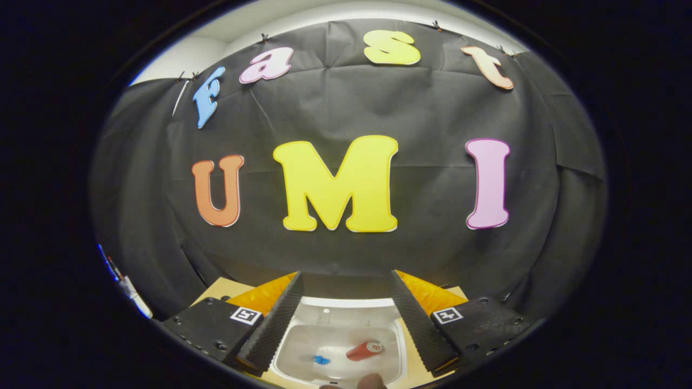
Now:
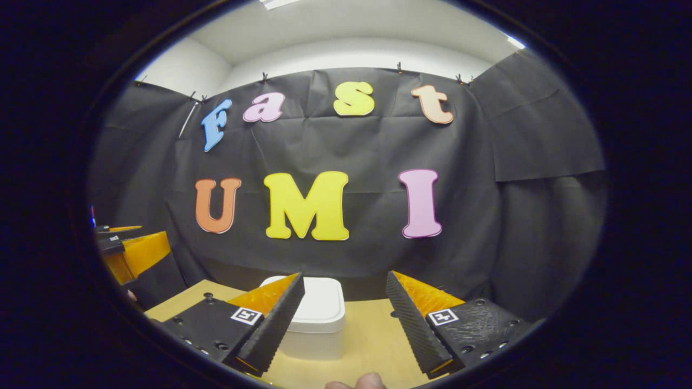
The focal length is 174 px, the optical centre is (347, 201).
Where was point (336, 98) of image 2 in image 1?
[366, 45]
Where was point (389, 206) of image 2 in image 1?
[452, 186]
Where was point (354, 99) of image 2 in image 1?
[391, 47]
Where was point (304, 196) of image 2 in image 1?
[332, 173]
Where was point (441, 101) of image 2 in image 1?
[496, 65]
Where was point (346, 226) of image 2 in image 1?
[393, 213]
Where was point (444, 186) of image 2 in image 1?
[514, 163]
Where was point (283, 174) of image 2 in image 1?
[300, 143]
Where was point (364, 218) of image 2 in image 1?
[418, 202]
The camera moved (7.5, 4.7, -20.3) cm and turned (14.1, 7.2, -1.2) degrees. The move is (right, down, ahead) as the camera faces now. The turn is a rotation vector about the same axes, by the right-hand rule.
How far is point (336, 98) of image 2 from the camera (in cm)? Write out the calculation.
Match in image 1: (366, 45)
Lens distortion: too large to triangulate
Depth: about 69.9 cm
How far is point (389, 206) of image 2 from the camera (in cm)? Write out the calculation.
Match in image 1: (452, 186)
Lens distortion: too large to triangulate
Depth: about 64.1 cm
